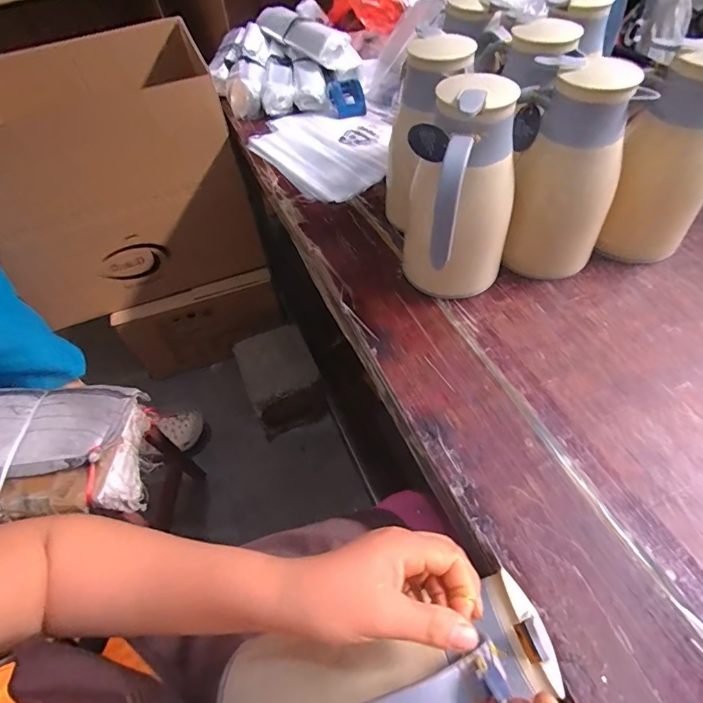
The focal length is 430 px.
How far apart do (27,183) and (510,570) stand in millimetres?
1104

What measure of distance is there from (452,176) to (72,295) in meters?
1.131

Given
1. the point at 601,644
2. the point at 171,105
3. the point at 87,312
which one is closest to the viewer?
the point at 601,644

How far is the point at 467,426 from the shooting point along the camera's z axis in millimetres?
495

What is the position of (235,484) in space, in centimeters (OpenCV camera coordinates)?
(-35.2, 40.5, 132.1)

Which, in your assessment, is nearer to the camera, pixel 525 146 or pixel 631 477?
pixel 631 477

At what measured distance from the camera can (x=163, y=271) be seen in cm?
122.0

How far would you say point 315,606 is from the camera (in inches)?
10.29

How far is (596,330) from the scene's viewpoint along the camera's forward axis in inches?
22.02

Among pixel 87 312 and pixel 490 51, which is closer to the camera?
pixel 490 51

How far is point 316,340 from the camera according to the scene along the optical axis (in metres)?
1.399

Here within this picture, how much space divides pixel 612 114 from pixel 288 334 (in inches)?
36.03

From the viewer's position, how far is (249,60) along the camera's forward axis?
1009 millimetres

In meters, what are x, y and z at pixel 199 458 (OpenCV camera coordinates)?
(-0.455, 0.320, 1.301)

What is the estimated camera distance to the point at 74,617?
28.7 centimetres

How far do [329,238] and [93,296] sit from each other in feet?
2.734

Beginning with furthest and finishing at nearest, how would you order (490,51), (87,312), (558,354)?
(87,312)
(490,51)
(558,354)

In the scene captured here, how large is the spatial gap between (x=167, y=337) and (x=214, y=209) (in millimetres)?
423

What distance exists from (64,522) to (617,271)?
707 mm

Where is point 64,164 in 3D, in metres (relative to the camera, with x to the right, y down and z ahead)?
(-0.606, -0.394, 0.918)

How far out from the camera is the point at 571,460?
46.3 centimetres

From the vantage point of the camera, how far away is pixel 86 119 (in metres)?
0.864

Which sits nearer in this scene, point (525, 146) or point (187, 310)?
point (525, 146)
